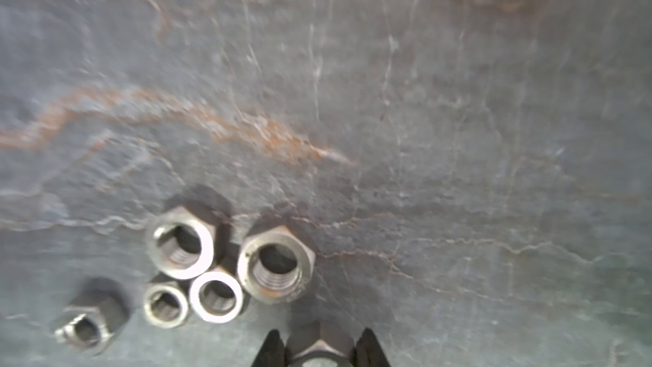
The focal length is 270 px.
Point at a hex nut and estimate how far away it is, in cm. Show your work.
Pixel: (275, 286)
Opposite edges: (240, 246), (310, 281)
Span in pixels = sqrt((310 - 240)^2 + (281 - 246)^2) = 78 px
Actual span: about 2.6 cm
Distance = focal length * actual span / span in pixels = 270 * 2.6 / 78 = 9.0 cm
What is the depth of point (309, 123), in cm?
8.8
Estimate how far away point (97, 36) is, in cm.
8.2
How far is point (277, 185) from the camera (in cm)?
9.2
